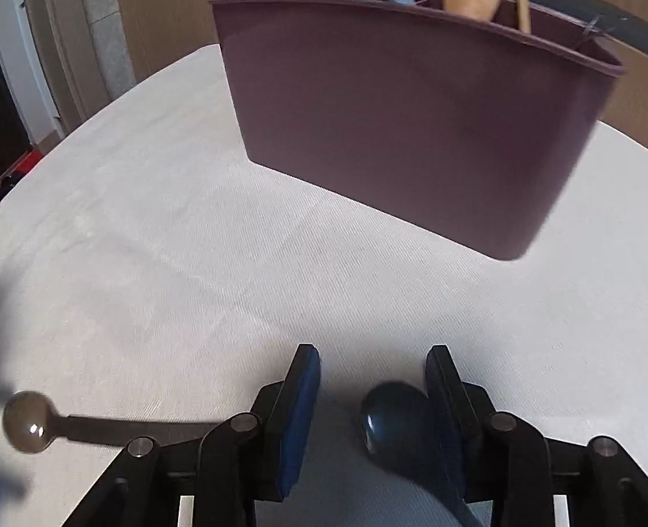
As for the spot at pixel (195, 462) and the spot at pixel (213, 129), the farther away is the spot at pixel (213, 129).
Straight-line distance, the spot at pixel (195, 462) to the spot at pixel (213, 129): 23.4 centimeters.
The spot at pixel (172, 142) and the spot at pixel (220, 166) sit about 6.3 centimeters from each other.
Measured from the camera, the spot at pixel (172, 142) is 24.1 centimeters away.
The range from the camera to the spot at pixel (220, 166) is 21.5 centimeters.
